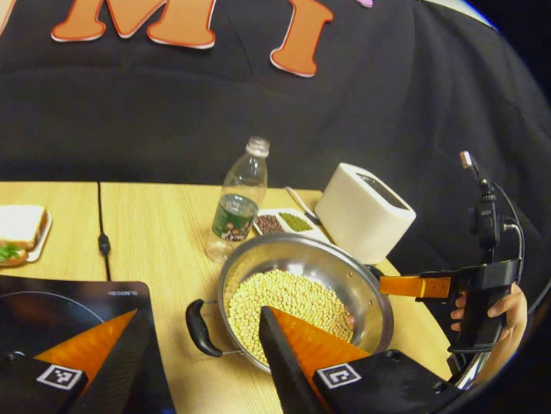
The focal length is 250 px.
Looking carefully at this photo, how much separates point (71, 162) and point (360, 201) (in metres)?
0.633

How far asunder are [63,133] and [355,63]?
2.531 feet

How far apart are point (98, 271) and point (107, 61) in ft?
1.417

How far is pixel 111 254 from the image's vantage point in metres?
0.303

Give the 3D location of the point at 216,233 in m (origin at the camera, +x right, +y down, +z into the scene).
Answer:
(-0.087, 0.046, 0.354)

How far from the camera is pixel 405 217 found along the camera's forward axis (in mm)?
442

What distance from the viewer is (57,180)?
388mm

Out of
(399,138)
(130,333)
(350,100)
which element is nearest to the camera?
(130,333)

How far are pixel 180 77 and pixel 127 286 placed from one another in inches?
17.29

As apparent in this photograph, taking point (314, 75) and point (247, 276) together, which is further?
point (314, 75)

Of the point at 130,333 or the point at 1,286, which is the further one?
the point at 1,286

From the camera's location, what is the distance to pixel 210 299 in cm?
31.7

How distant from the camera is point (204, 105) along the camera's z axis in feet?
1.511

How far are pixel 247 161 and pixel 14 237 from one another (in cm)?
36.3

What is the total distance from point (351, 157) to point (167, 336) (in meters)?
0.776

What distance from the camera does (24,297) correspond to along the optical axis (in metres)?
0.146

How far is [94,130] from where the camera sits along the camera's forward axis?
0.372 m

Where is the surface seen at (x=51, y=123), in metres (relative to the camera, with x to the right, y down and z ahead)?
(-0.435, -0.204, 0.308)

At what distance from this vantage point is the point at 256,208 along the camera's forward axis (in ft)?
1.130

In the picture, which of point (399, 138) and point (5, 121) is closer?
point (5, 121)

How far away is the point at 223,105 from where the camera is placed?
0.481m

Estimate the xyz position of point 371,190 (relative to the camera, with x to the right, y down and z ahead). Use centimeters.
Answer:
(20.0, -3.6, 47.0)

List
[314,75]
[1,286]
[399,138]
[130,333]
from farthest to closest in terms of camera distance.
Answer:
[399,138], [314,75], [1,286], [130,333]
